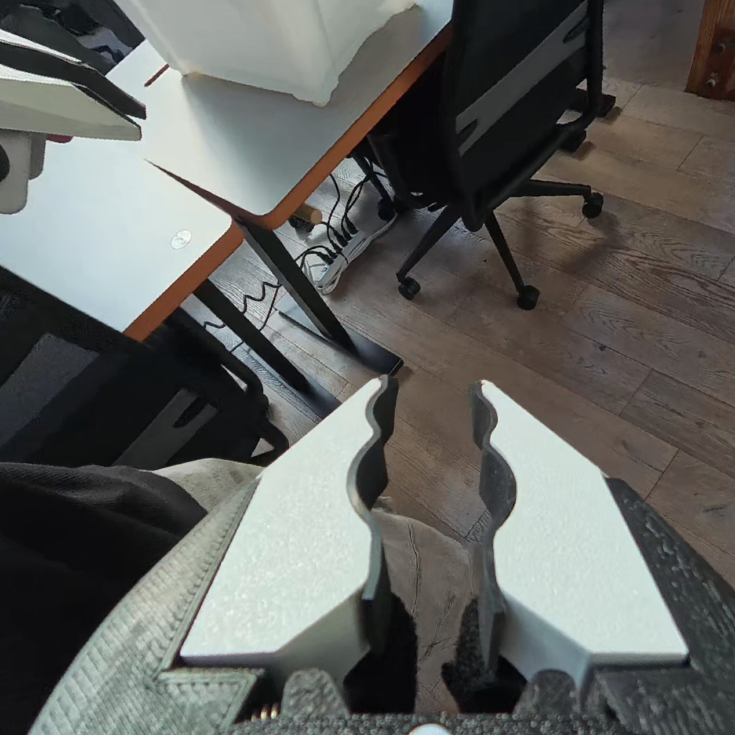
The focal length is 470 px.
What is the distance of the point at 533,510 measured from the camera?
80 mm

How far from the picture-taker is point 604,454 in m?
1.095

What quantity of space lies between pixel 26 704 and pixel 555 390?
1.241 meters

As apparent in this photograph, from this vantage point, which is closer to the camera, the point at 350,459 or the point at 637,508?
the point at 637,508

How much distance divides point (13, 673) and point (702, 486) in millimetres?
1226

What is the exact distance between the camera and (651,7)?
74.15 inches

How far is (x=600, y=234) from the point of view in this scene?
144.1cm

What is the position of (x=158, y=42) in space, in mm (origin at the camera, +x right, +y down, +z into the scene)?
(-385, -614, 1090)

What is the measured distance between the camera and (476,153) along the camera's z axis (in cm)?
108.4

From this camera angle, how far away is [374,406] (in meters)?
0.119

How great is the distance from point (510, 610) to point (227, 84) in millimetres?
1200

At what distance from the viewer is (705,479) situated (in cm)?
97.4

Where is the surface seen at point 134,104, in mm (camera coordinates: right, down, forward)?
(-106, -121, 264)

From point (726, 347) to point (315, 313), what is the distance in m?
1.143

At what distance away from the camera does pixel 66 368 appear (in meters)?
0.650

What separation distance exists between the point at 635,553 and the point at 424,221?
178.2 centimetres

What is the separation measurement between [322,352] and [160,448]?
0.800 m

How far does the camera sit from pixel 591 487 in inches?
3.30

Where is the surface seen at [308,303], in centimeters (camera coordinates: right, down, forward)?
(-15.3, -16.9, 143.1)
